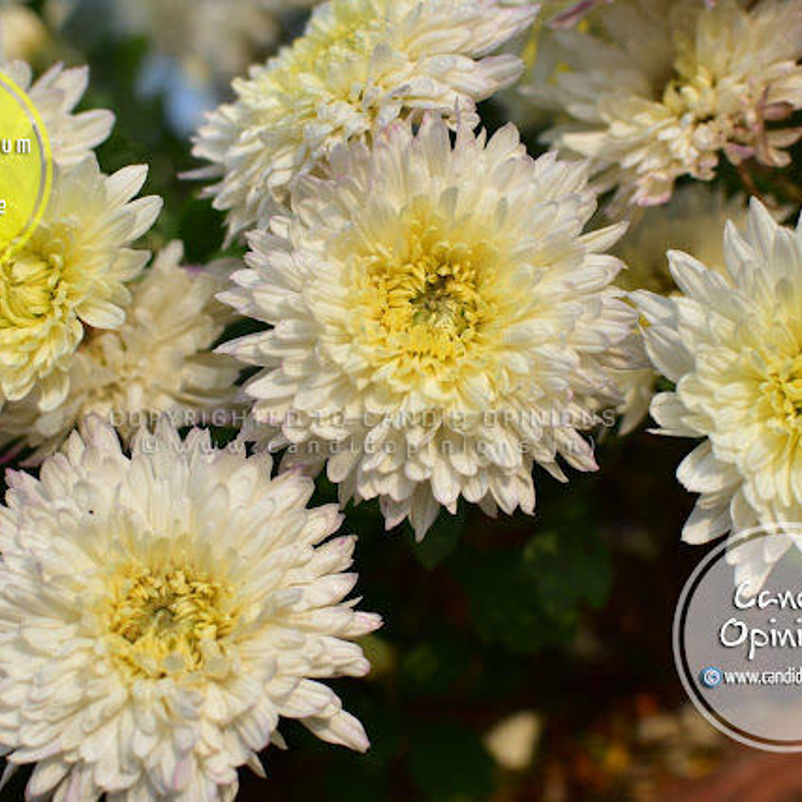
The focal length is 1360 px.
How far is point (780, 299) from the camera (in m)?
0.248
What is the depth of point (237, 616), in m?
0.250
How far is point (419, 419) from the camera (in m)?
0.250
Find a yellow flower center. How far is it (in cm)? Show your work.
Position in the image: (427, 301)
Opposite edges: (416, 370), (436, 231)
Size in the image = √((436 - 416)² + (370 - 231)²) = 140 px
True size ≈ 2.7 cm
Depth = focal length · true size / size in the image = 1360 · 2.7 / 140 = 26.2 cm
